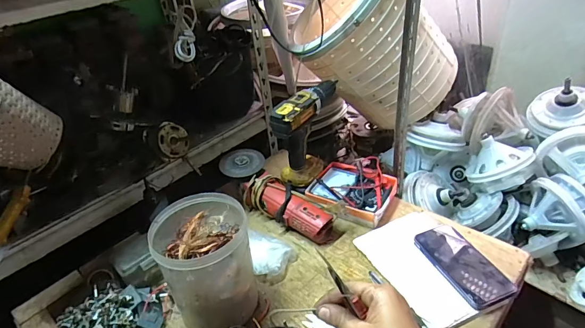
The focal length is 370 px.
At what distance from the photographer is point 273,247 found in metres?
0.682

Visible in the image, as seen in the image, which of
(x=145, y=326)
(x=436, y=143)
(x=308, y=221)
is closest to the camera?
(x=145, y=326)

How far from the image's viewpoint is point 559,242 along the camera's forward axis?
0.796 metres

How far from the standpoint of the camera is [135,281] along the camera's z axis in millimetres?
651

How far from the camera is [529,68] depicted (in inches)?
37.86

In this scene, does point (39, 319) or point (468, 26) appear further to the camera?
point (468, 26)

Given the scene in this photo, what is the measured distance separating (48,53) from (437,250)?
921 millimetres

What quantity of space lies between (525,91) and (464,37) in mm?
207

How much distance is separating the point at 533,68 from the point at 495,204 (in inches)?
16.50

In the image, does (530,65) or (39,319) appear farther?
(530,65)

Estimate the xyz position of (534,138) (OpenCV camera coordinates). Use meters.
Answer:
(0.556, -0.059, 0.852)

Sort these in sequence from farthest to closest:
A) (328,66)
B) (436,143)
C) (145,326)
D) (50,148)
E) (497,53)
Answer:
(497,53) → (436,143) → (328,66) → (145,326) → (50,148)

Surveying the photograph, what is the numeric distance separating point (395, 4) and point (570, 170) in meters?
0.498

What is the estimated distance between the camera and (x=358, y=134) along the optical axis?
109.7 cm

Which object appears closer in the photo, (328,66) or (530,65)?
(328,66)

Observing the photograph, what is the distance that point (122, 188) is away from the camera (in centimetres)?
76.3

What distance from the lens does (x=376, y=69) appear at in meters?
0.819

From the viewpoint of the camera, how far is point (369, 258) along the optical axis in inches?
26.05

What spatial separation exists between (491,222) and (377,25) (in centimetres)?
49.9

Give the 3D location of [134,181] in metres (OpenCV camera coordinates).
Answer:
(-0.332, 0.036, 0.781)

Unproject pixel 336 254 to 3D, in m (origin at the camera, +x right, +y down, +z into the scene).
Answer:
(0.082, 0.168, 0.685)

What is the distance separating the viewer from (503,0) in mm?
1040

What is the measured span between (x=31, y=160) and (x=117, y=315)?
0.869 feet
